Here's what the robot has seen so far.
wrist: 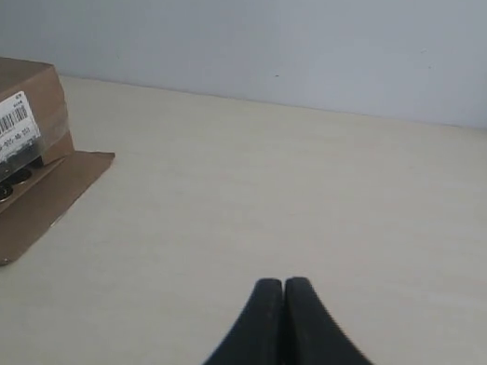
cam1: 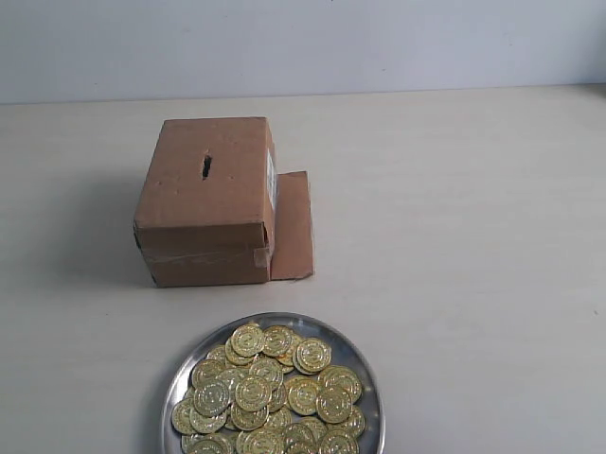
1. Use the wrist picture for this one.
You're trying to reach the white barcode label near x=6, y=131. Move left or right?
Left.
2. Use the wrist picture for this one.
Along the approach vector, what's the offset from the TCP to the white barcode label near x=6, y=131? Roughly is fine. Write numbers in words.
Three hundred four millimetres.
